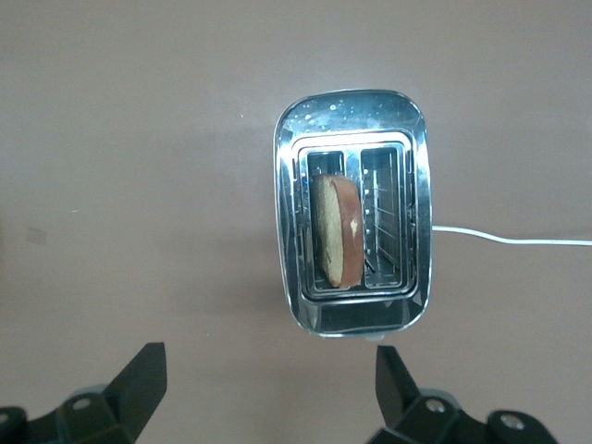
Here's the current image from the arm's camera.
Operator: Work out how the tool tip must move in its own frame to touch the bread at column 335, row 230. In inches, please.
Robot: Go 1.8 in right, 1.3 in up and 6.6 in forward.
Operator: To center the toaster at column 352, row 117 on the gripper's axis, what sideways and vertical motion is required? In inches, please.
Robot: Move 2.5 in right and 5.5 in up.
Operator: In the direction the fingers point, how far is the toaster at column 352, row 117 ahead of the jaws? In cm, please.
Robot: Looks like 19.4 cm.
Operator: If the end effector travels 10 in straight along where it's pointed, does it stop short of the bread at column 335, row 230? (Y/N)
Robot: N.
